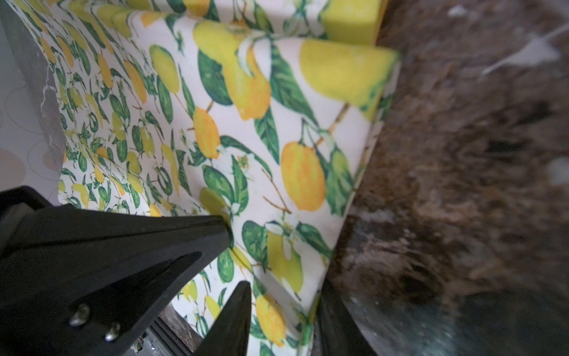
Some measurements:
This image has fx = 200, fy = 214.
<question>Test item: indicate whether the lemon cloth located at (226, 120) is located left or right of the gripper.</question>
<answer>Left.</answer>
<question>How much farther forward along the gripper's pointing direction is the lemon cloth located at (226, 120) than the fingertips, in centimeters? Roughly is fine.</question>
<answer>2 cm.</answer>
<question>How much higher or lower than the tool line is the lemon cloth located at (226, 120), as seen by the wrist camera, in centimeters? Roughly is fine.</question>
<answer>Up: 7 cm.</answer>
